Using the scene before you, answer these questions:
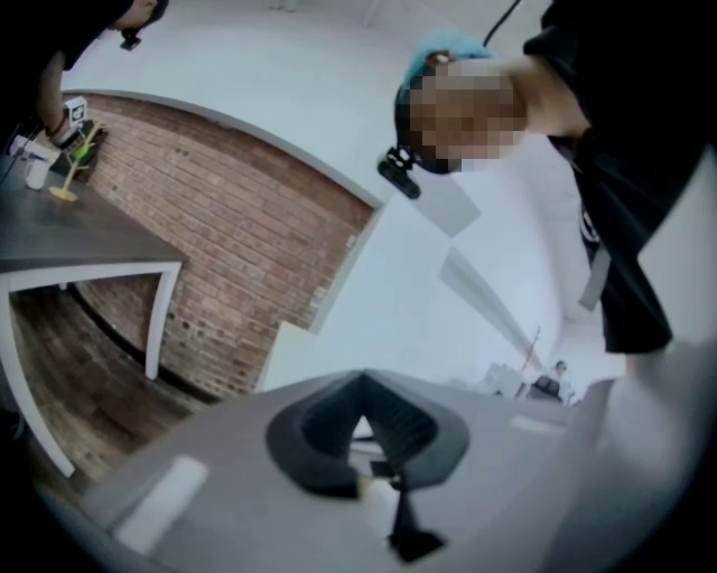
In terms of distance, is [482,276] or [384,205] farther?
[482,276]

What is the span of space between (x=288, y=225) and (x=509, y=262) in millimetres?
1591

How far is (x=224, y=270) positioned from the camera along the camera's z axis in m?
0.634

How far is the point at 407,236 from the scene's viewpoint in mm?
705

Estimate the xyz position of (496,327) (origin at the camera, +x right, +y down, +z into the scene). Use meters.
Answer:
(1.370, 0.393, 1.407)

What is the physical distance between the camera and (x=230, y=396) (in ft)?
2.290

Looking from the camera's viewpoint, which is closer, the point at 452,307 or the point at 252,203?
the point at 252,203

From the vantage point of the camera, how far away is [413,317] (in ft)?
2.505

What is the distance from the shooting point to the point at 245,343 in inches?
27.68

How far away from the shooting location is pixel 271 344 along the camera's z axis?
2.441 ft

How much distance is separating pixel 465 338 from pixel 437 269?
0.833 m

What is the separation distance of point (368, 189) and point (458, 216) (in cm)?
44.0

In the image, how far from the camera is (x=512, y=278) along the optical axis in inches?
45.52

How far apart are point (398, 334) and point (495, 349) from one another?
60.48 inches

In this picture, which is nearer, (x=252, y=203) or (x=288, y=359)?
(x=288, y=359)

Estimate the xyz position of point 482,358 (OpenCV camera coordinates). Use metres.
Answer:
(1.202, 0.695, 1.385)

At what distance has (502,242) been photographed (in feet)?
3.453

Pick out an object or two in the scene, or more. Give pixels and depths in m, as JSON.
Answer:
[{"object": "red brick wall", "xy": [248, 223], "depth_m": 0.644}]
